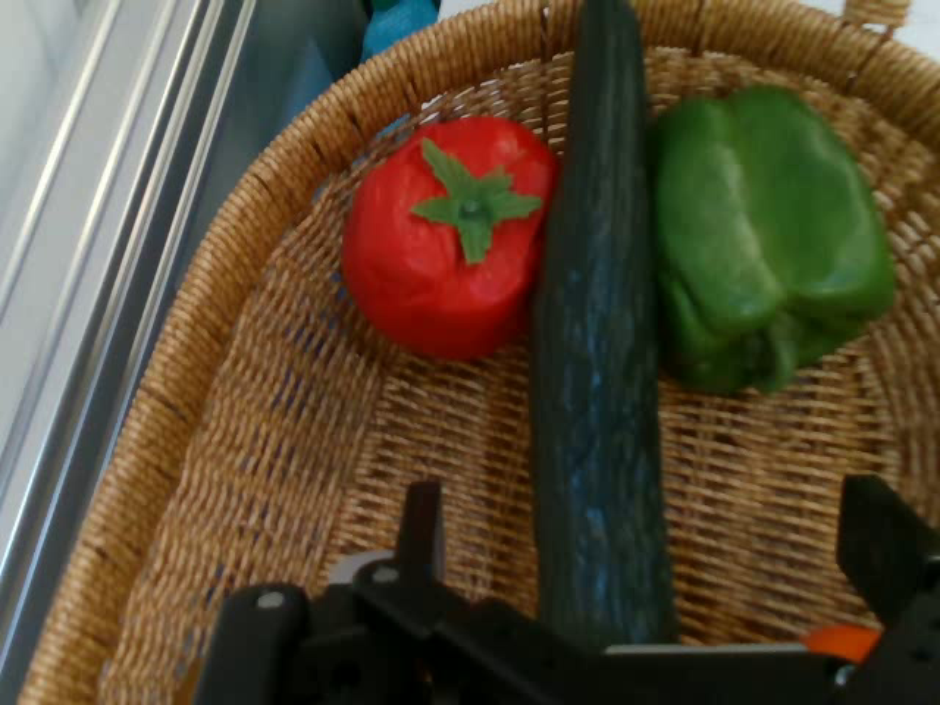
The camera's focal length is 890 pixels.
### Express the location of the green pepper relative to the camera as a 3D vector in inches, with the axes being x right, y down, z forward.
3.1, -1.0, 9.5

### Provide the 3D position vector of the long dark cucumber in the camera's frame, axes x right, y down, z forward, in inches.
1.3, 0.3, 8.9

